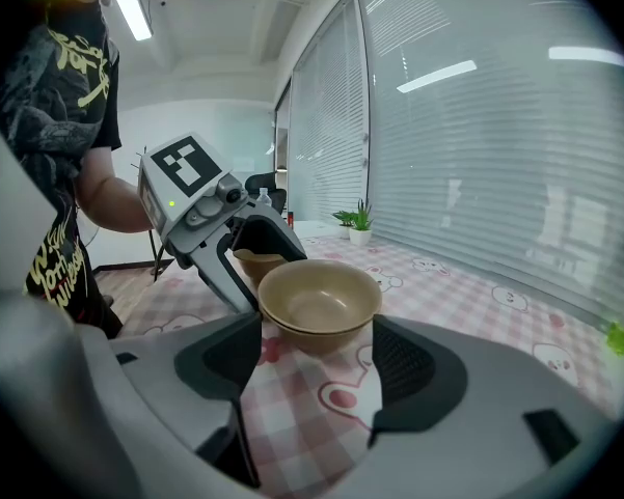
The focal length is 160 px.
[request] What's the distance from my viewpoint to the surface at <361, 358>? Report lengths in mm. Format: JSON
[reply] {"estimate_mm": 128}
[request] What's the distance from my viewpoint to the surface at <188, 194>? Report lengths in mm. Format: JSON
[reply] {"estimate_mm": 113}
[request] What's the distance from my viewpoint to the lone bowl @ <256, 264>? Report lengths in mm. Format: JSON
[reply] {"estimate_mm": 219}
